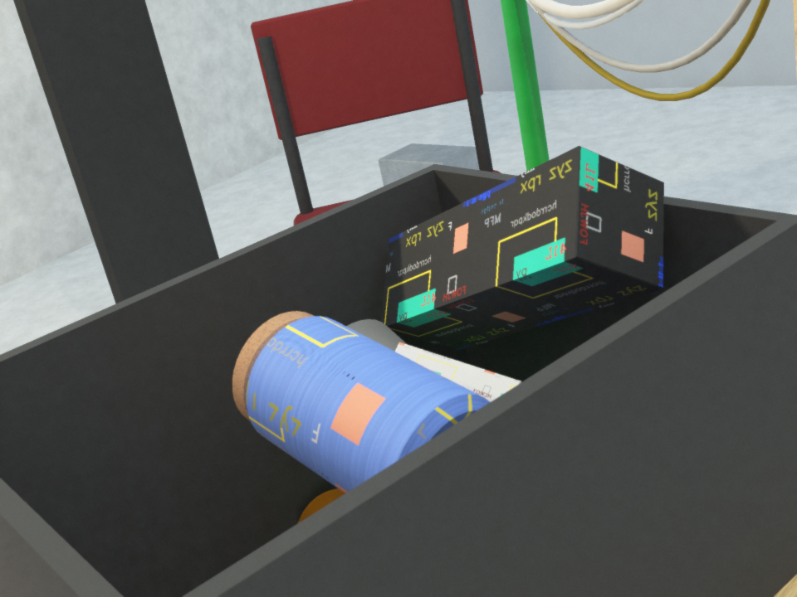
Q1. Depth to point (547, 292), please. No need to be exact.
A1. 600 mm

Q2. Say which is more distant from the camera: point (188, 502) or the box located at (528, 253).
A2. point (188, 502)

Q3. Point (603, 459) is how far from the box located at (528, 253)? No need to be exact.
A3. 151 mm

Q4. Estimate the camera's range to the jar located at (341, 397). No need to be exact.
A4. 507 mm

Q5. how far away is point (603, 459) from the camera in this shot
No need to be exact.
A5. 468 mm

